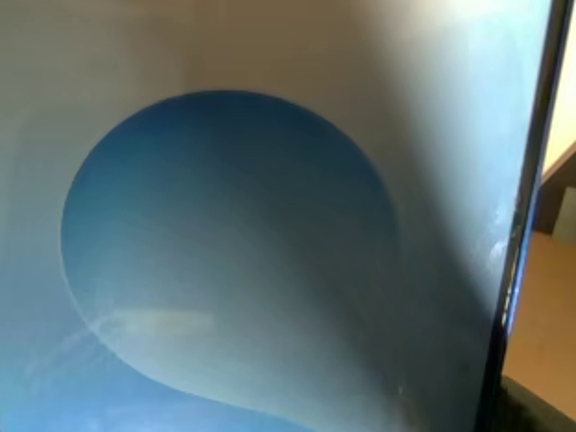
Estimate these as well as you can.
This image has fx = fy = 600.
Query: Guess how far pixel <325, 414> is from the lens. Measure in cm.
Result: 8.8 centimeters
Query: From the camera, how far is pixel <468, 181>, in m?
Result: 0.075 meters
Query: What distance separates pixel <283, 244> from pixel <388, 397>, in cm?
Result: 2.8 centimeters
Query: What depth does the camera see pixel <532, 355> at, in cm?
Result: 91.5 centimeters
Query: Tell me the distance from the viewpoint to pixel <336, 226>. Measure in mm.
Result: 77 millimeters
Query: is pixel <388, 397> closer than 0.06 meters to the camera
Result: no
